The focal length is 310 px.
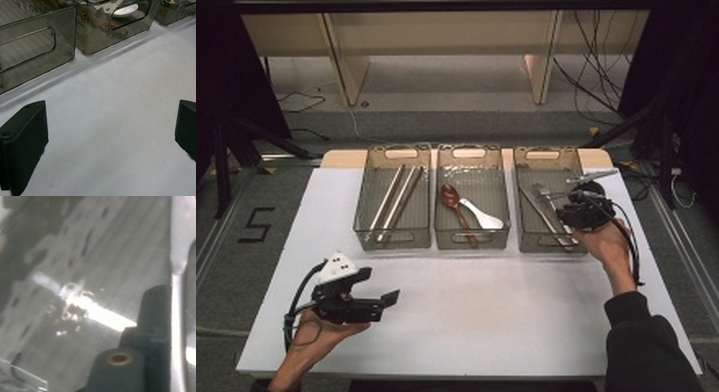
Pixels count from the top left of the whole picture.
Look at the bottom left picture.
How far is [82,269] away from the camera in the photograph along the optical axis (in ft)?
0.655

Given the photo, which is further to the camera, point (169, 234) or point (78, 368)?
point (169, 234)

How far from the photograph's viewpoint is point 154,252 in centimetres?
20.0

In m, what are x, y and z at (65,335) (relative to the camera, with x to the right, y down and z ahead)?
(-0.018, 0.024, 0.187)

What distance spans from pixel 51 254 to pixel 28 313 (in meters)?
0.034

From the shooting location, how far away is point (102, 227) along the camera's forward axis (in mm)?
202

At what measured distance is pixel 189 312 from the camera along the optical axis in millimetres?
179

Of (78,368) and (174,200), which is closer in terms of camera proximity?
(78,368)

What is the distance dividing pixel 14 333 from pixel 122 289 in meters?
0.065

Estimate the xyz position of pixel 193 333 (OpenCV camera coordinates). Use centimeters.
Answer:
(5.6, 2.3, 17.4)

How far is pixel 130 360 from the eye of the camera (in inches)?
2.74

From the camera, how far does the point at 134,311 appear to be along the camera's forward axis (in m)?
0.186

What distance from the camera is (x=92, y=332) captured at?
186mm

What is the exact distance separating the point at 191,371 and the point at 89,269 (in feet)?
0.291

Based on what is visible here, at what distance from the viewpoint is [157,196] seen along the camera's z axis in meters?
0.217

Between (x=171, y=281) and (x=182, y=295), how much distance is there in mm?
12

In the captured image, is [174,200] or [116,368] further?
[174,200]

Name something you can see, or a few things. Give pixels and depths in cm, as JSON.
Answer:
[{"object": "knife", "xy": [182, 226], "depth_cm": 19.9}]
